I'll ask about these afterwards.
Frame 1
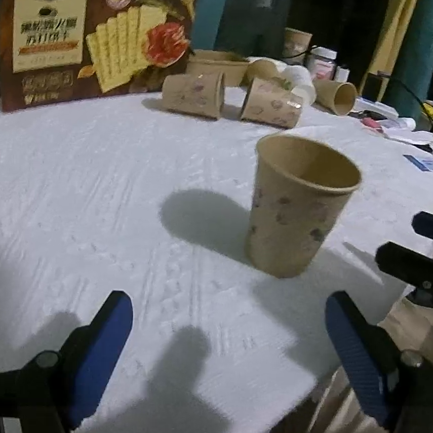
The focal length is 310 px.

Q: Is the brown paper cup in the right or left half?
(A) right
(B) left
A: A
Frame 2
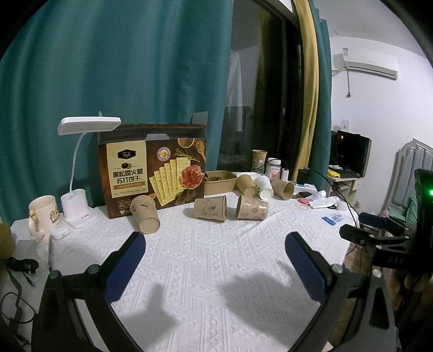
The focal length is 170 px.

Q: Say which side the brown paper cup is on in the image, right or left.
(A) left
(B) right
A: A
